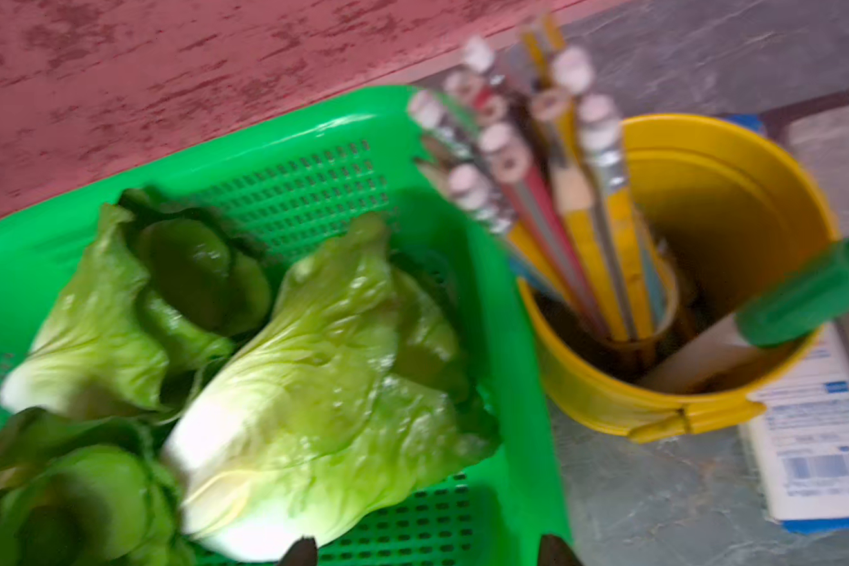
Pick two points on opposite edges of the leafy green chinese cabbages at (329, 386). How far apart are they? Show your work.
Actual size ≈ 14.9 cm
Endpoints: (177, 469), (449, 322)
Size in the image = sqrt((449 - 177)^2 + (469 - 322)^2) = 309 px
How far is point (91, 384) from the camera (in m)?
0.227
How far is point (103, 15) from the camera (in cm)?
31.0
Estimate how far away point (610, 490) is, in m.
0.224
